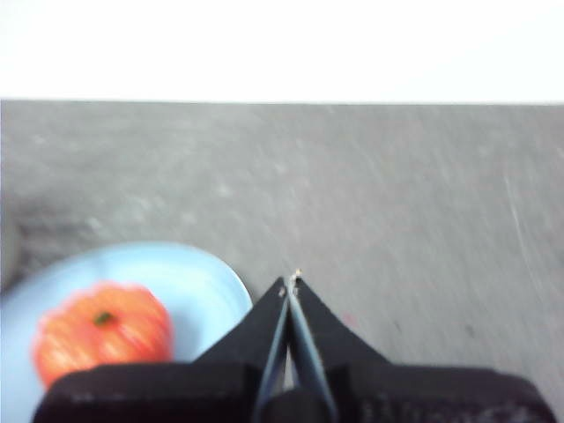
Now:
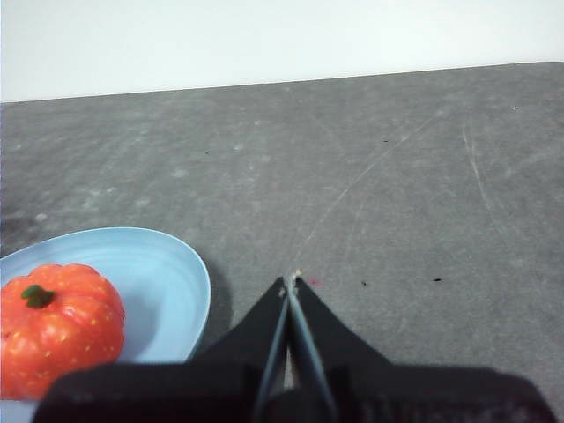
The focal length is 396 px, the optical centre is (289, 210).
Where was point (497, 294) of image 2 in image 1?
[528, 353]
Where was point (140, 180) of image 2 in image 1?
[187, 194]
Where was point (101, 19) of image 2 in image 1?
[160, 31]
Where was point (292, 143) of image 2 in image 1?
[333, 169]
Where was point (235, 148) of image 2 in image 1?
[278, 170]
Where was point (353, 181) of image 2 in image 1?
[392, 216]
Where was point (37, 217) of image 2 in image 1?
[90, 222]
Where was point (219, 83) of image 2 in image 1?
[265, 99]
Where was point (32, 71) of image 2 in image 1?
[90, 74]
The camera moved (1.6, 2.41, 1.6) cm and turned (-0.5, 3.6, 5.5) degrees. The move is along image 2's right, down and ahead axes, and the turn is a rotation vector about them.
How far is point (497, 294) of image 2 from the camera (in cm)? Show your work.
In image 1: (528, 353)
Lens distortion: small
Corrected for the turn = (528, 353) rotated by (0.5, -3.6, -5.5) degrees = (506, 323)
Disparity in y = 323 − 294 = 29 px
Pixels from centre = 323 − 210 = 113 px
Depth = (focal length × move down − pixels from centre × move ahead) ÷ disparity = (396 × 2.41 − 113 × 1.6) ÷ 29 = (954.36 − 180.8) ÷ 29 = 773.56 ÷ 29 = 26.7 cm
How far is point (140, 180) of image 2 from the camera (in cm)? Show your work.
In image 1: (187, 194)
Lens distortion: small
Corrected for the turn = (187, 194) rotated by (0.5, -3.6, -5.5) degrees = (159, 201)
Disparity in y = 201 − 180 = 21 px
Pixels from centre = 201 − 210 = -9 px
Depth = (focal length × move down − pixels from centre × move ahead) ÷ disparity = (396 × 2.41 − (-9) × 1.6) ÷ 21 = (954.36 − (-14.4)) ÷ 21 = 968.76 ÷ 21 = 46.1 cm
